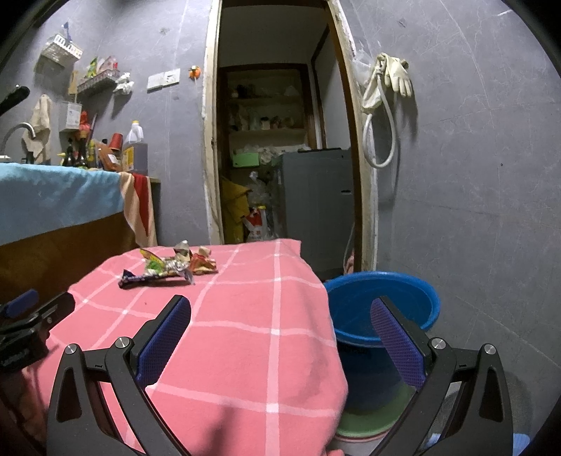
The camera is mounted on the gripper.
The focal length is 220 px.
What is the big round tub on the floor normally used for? It is normally used for holding water or for washing things.
What's the z-distance of the blue bucket seen at <414, 291> from the camera? about 41.2 centimeters
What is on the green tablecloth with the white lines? The tablecloth is pink, not green.
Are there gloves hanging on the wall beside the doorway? Yes, pale gloves.
